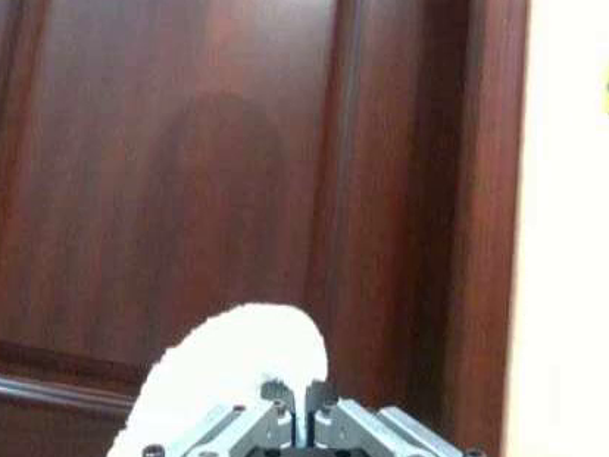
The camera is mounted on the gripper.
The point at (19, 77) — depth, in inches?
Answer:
22.3
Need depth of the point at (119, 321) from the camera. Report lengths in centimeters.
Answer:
57.9
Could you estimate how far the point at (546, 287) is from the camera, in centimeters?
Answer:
65.1
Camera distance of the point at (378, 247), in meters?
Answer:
0.688
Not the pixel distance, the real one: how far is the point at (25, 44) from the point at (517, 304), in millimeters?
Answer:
666
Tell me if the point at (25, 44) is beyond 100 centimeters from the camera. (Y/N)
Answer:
N
